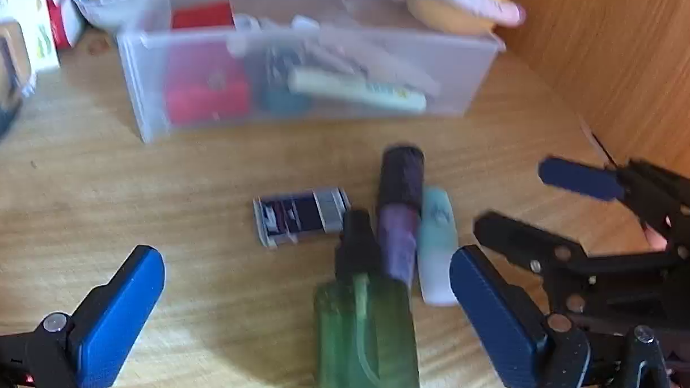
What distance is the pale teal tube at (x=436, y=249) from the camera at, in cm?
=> approximately 16.6 cm
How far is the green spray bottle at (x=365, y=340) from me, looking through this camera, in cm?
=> approximately 10.7 cm
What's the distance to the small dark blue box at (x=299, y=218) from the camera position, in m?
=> approximately 0.180 m
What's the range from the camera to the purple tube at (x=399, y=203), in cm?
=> approximately 17.3 cm
